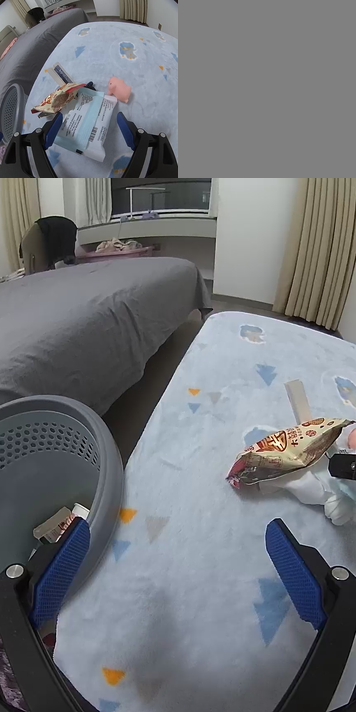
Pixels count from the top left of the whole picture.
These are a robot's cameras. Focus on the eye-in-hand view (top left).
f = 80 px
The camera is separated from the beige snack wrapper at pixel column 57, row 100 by 11.9 cm.
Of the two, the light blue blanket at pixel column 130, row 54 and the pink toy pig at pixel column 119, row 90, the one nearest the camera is the pink toy pig.
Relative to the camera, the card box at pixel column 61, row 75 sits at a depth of 14.0 cm.
